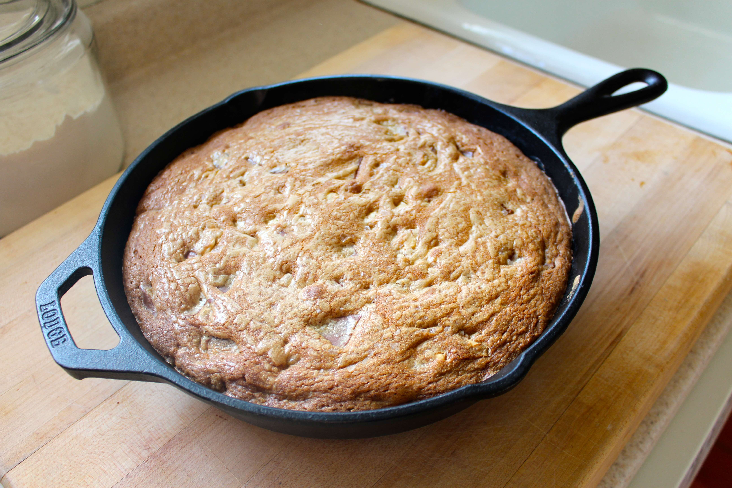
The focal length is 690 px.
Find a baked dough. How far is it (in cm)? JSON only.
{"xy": [347, 254], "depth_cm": 44.2}
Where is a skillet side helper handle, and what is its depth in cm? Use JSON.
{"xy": [64, 341], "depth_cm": 37.9}
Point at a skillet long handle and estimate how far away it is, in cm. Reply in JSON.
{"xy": [592, 103], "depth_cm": 51.1}
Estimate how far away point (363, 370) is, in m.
0.393
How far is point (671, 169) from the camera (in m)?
0.594
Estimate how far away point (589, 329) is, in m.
0.482
